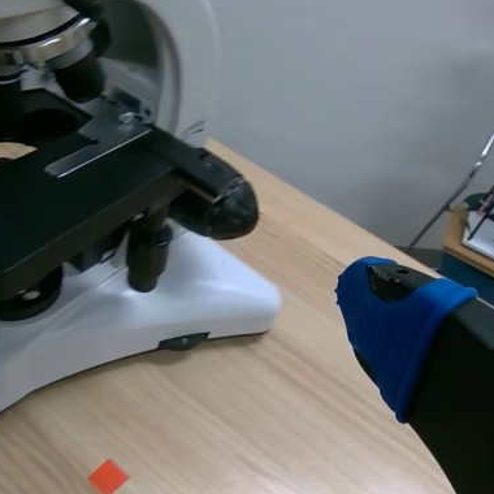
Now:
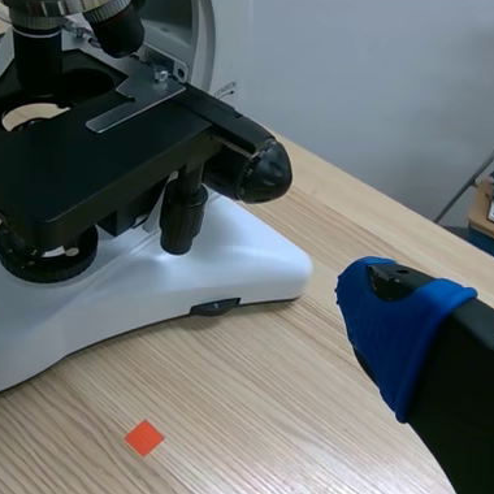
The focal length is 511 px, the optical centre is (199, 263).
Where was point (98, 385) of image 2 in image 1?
[62, 422]
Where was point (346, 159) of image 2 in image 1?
[325, 182]
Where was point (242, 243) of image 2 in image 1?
[210, 278]
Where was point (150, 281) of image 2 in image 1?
[116, 317]
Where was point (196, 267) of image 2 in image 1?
[164, 302]
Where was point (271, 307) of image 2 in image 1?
[240, 341]
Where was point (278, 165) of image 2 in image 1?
[245, 204]
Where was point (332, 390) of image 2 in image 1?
[299, 426]
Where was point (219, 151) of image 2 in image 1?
[182, 193]
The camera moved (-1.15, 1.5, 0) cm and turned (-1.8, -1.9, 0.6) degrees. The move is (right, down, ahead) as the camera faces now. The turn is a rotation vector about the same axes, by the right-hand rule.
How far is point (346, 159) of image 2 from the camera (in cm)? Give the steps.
Same point in image 1: (325, 182)
Lens distortion: small
With the camera's turn undone = (325, 182) rotated by (1.8, 1.9, -0.6) degrees = (343, 163)
Parallax in y = 163 - 159 = 4 px, too small to triangulate
Estimated depth ≈ 147.6 cm
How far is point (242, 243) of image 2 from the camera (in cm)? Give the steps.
Same point in image 1: (210, 278)
Lens distortion: small
With the camera's turn undone = (210, 278) rotated by (1.8, 1.9, -0.6) degrees = (227, 262)
Parallax in y = 262 - 243 = 19 px
Pixels from centre = 262 - 263 = -1 px
Depth = (focal length * move down - pixels from centre * move ahead) / parallax = (511 * 1.5 - (-1) * 0) / 19 = (766.5 - 0) / 19 = 766.5 / 19 = 40.3 cm
